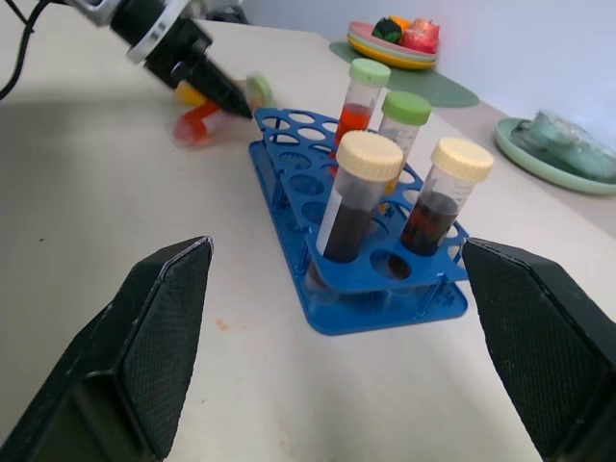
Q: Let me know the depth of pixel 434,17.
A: Approximately 79 centimetres.
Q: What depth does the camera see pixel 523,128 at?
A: Approximately 59 centimetres.
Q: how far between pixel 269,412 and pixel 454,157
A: Approximately 17 centimetres.
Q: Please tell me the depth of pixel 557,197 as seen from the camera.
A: Approximately 48 centimetres.
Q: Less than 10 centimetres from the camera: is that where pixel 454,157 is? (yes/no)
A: No.
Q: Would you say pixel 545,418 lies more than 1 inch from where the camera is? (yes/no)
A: Yes.
